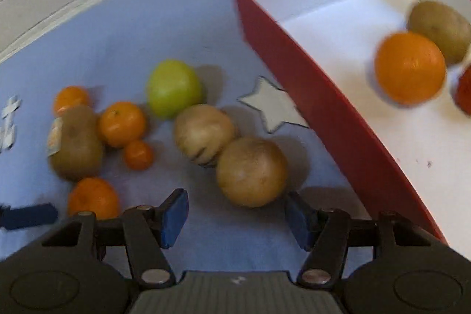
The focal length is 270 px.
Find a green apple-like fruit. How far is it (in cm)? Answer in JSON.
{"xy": [174, 88], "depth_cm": 19.2}
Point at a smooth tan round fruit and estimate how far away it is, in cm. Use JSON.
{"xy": [251, 171], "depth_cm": 14.8}
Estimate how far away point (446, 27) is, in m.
0.164
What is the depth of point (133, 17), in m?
0.301
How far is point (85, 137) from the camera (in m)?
0.184
